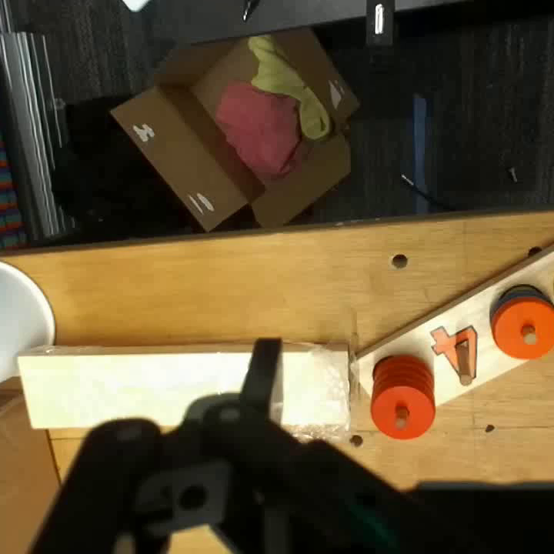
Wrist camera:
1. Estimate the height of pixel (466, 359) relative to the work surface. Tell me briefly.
Relative to the work surface, the height of pixel (466, 359) is 1.7cm.
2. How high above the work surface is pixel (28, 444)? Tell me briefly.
Pixel (28, 444) is 2.6cm above the work surface.
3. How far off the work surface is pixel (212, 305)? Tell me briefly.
Measured up from the work surface, pixel (212, 305) is at 0.0cm.
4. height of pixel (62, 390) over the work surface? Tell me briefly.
Measured up from the work surface, pixel (62, 390) is at 3.4cm.
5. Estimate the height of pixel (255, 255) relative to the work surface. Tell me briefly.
Measured up from the work surface, pixel (255, 255) is at 0.0cm.
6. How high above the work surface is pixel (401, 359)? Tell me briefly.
Pixel (401, 359) is 2.1cm above the work surface.
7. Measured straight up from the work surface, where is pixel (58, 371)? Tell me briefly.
Pixel (58, 371) is 3.5cm above the work surface.
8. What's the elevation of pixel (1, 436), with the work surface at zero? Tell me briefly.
Relative to the work surface, the height of pixel (1, 436) is 4.7cm.
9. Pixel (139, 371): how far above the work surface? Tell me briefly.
Pixel (139, 371) is 3.1cm above the work surface.
